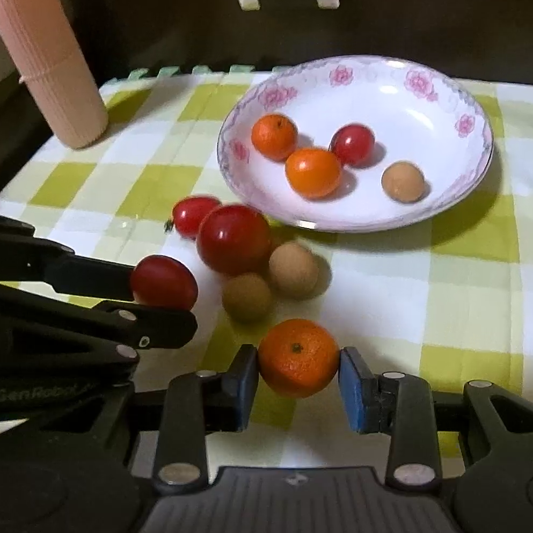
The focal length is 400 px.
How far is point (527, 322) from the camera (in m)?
0.185
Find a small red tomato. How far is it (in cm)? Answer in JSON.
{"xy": [159, 280], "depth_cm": 17.0}
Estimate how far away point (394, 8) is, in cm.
27.3
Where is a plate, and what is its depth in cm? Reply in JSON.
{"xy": [425, 121], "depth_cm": 26.9}
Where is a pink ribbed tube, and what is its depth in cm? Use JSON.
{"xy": [34, 29], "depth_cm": 22.2}
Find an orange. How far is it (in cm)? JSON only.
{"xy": [297, 356], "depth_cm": 13.2}
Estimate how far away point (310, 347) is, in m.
0.133
